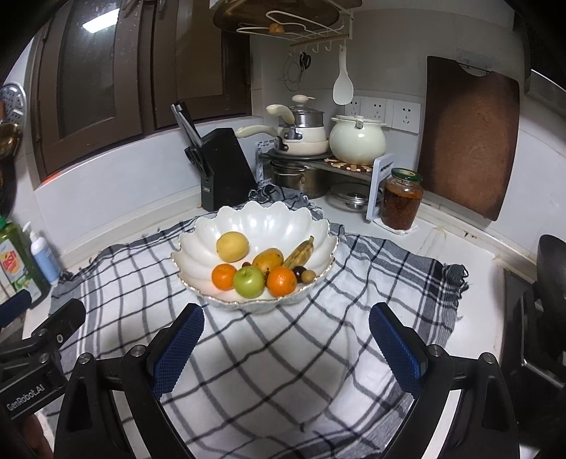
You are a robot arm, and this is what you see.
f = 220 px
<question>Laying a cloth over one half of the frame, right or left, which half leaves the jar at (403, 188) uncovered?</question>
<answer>left</answer>
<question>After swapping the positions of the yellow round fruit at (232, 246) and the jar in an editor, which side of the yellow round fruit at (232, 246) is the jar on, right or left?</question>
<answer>left</answer>
